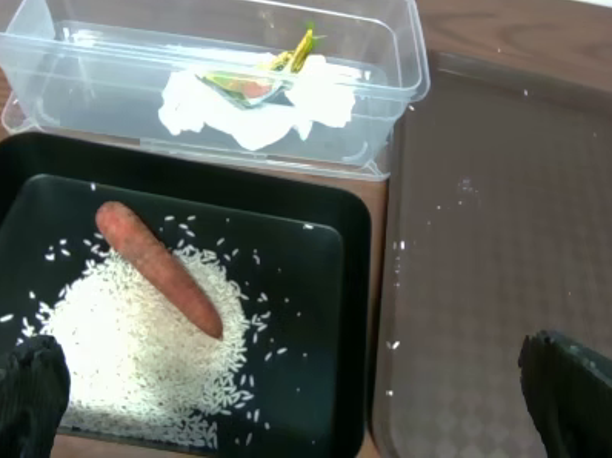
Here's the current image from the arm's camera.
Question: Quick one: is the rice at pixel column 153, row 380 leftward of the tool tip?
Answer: Yes

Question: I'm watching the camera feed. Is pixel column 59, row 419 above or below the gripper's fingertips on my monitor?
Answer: Below

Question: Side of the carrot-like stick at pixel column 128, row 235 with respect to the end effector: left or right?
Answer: left

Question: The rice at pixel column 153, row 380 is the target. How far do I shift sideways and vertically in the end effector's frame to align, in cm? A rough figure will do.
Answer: left by 9, down by 18

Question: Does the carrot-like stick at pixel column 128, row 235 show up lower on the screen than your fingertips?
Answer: No

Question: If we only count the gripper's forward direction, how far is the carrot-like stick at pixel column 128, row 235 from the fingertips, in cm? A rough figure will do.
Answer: 21

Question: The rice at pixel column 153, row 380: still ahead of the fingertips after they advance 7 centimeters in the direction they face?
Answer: Yes

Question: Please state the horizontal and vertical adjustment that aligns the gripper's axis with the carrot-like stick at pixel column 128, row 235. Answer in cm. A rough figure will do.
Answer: left by 11, down by 11

